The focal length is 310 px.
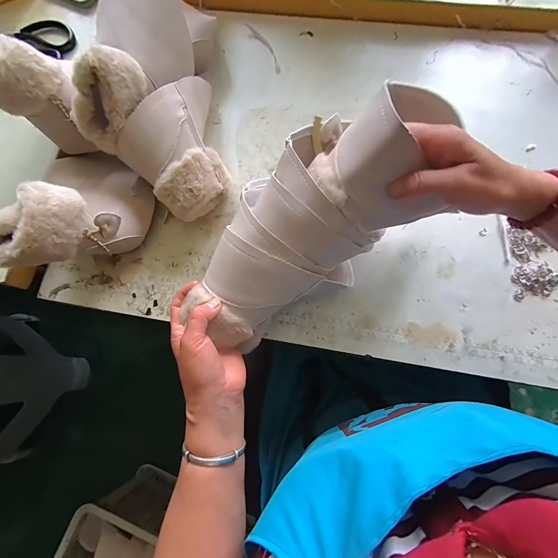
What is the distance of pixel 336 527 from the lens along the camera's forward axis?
0.188 m

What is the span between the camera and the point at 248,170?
0.463 meters

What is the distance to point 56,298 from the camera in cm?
43.1

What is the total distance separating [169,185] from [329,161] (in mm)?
198

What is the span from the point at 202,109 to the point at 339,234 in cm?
28.4

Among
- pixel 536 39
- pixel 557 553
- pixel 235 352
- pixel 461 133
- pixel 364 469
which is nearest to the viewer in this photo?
pixel 557 553

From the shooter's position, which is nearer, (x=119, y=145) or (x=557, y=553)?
(x=557, y=553)

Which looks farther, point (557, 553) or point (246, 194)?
point (246, 194)

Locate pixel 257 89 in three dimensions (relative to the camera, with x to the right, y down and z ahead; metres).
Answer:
(-0.036, -0.308, 0.496)

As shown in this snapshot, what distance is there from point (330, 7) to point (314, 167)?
0.401 metres

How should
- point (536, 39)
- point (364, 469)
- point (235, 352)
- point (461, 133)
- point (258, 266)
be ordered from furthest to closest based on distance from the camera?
point (536, 39)
point (235, 352)
point (258, 266)
point (461, 133)
point (364, 469)

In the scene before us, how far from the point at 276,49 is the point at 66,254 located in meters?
0.455

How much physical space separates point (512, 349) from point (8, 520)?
62.63 inches

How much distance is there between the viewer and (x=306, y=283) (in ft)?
1.063

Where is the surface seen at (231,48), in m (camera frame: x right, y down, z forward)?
(-0.079, -0.385, 0.510)

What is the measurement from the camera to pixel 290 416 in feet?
1.650

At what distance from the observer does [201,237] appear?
437mm

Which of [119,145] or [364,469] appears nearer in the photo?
[364,469]

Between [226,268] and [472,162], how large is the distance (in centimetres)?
23.5

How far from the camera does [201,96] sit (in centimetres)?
43.0

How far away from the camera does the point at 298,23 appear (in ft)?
1.700

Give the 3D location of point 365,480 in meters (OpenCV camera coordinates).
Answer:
(0.056, 0.131, 0.198)

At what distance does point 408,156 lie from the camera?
25.7cm
